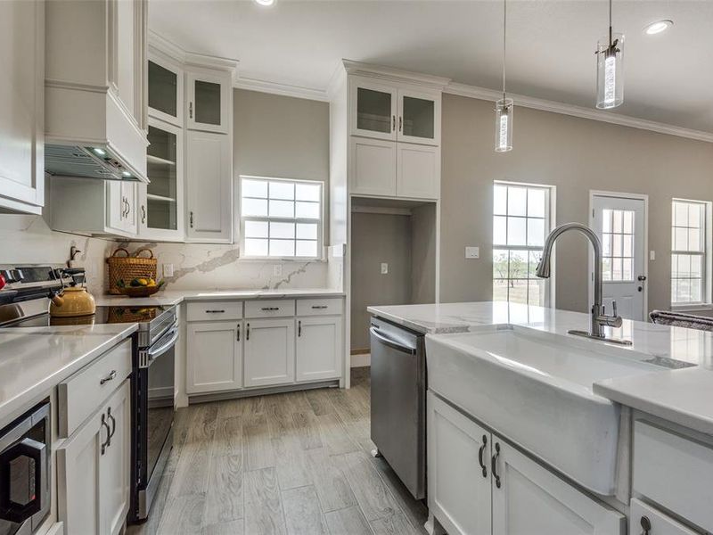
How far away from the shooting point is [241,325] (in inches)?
120

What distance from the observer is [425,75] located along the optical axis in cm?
348

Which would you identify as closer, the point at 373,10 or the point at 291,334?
the point at 373,10

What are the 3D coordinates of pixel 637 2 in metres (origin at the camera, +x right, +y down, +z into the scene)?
(1.98, -1.86, 2.49)

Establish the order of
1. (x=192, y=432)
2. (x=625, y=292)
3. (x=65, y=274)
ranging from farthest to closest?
(x=625, y=292) > (x=192, y=432) > (x=65, y=274)

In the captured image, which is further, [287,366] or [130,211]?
[287,366]

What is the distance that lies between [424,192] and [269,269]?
175cm

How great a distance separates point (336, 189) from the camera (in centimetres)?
367

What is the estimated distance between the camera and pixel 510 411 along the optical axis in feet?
3.46

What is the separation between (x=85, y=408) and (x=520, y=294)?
4.06 m

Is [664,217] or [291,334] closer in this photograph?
[291,334]

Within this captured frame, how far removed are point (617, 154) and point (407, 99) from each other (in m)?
2.91

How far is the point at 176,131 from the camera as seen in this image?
3108mm

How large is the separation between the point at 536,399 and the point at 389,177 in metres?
2.79

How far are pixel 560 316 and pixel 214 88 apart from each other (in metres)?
3.32

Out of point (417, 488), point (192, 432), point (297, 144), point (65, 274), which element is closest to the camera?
point (417, 488)

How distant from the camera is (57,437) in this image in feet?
3.25

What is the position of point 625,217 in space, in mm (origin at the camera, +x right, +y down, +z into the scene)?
(3426, -640, 4509)

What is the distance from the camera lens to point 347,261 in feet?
11.0

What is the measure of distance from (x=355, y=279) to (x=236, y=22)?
8.10 ft

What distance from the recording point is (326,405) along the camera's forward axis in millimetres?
2982

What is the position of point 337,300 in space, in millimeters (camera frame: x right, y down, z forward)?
(-171, 309, 3338)

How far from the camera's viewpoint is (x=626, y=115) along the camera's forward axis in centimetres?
439
